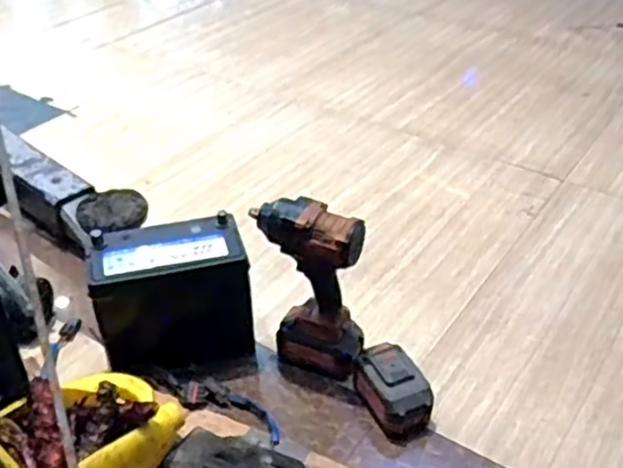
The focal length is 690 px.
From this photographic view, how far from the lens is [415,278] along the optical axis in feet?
4.29

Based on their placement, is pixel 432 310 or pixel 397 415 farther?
pixel 432 310

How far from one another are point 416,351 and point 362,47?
140.1cm

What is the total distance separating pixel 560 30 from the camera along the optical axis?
8.171 feet

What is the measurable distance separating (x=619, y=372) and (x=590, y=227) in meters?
0.44

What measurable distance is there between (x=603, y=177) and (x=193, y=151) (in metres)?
0.99

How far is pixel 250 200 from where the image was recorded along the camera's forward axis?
152.1 centimetres

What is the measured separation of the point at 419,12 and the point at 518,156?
1.15 metres

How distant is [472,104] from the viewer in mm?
2029

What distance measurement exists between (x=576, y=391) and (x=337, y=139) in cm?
89.3

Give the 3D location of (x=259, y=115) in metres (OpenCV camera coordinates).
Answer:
(-0.138, -0.319, 1.903)

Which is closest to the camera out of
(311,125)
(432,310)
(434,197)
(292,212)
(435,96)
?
(292,212)

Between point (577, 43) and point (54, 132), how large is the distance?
169.2 centimetres

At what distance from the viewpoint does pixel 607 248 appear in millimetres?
1421

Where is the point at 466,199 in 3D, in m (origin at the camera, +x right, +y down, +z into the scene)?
(0.333, -0.072, 1.493)

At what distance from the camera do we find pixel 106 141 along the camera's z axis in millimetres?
1816

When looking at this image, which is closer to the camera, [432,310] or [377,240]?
[432,310]

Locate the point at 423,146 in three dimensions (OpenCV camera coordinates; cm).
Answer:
(27.6, -21.3, 171.7)

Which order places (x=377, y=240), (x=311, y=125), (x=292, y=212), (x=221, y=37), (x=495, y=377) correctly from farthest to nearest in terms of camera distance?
(x=221, y=37) → (x=311, y=125) → (x=377, y=240) → (x=495, y=377) → (x=292, y=212)

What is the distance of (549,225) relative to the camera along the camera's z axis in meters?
1.46

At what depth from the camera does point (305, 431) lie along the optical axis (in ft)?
3.29

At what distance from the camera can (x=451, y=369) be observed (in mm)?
1101

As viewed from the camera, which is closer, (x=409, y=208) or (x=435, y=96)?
(x=409, y=208)
